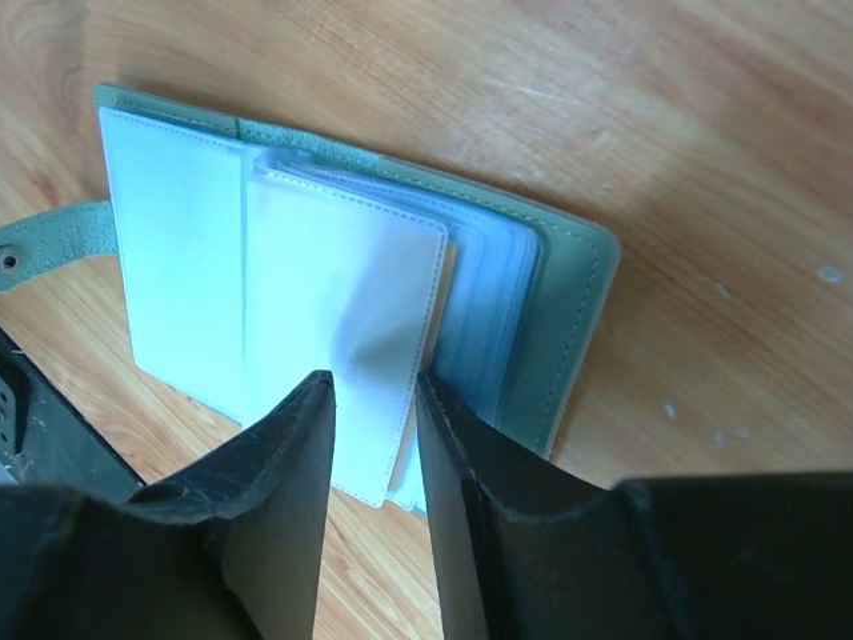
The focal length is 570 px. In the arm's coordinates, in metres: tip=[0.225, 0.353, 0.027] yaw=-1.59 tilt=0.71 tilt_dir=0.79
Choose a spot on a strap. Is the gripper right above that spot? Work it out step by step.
Strap: at (65, 234)
Where the gripper would land: (370, 378)
Error right in the picture: about -0.119 m
Error up in the picture: about 0.026 m
Picture right, in the arm's axes = (cos(yaw), sin(yaw)) = (cos(-1.59), sin(-1.59)) = (-0.019, -1.000)
Picture up, in the arm's axes = (-sin(yaw), cos(yaw)) = (1.000, -0.019)
Move = error right * picture right + error up * picture up = -0.119 * (-0.019, -1.000) + 0.026 * (1.000, -0.019) = (0.028, 0.119) m
Goal = tip + move = (0.225, 0.353) + (0.028, 0.119) = (0.253, 0.472) m
Length of the move = sqrt(0.028^2 + 0.119^2) = 0.122 m
Lined up (within 0.02 m)? 0.122 >= 0.02, so no
